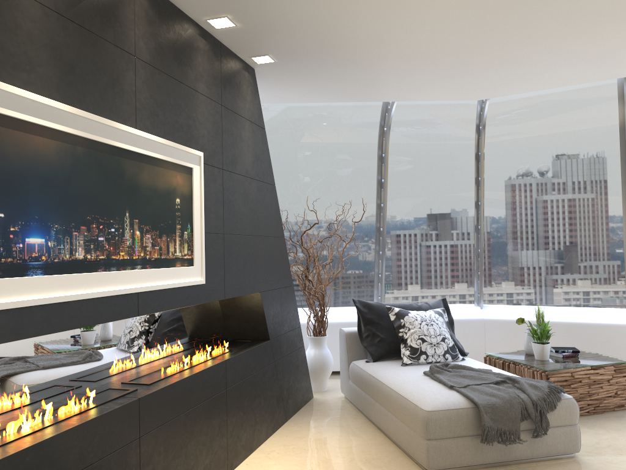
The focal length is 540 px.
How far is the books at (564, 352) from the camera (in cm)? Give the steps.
Edges: (550, 351), (579, 352)
Physical size ≈ 28.3 cm
Size in pixels = sqrt((579 - 550)^2 + (352 - 351)^2) = 29 px
Distance = focal length * physical size / size in pixels = 540 * 28.3 / 29 = 527.0 cm
